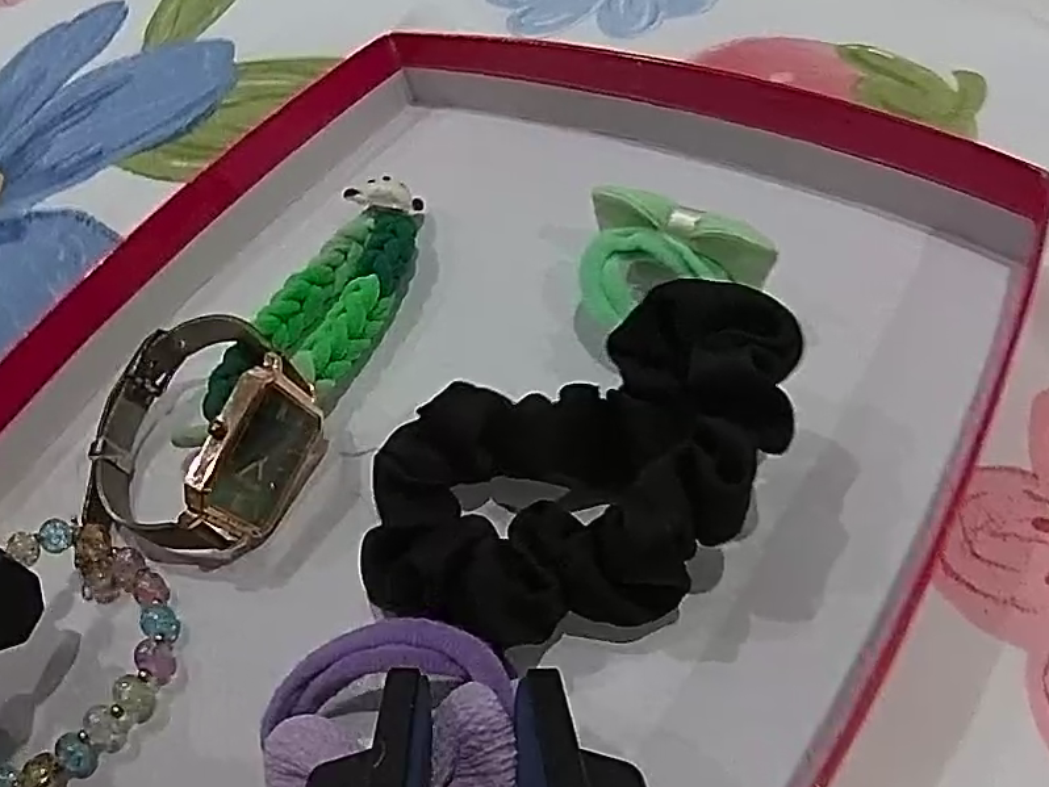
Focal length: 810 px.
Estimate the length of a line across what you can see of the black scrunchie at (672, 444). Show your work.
Actual span ≈ 4.4 cm
Edges: (554, 399), (659, 617)
Span in the image = sqrt((659 - 554)^2 + (617 - 399)^2) = 242 px
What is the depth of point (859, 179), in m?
0.175
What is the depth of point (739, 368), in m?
0.125
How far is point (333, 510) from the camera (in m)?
0.171
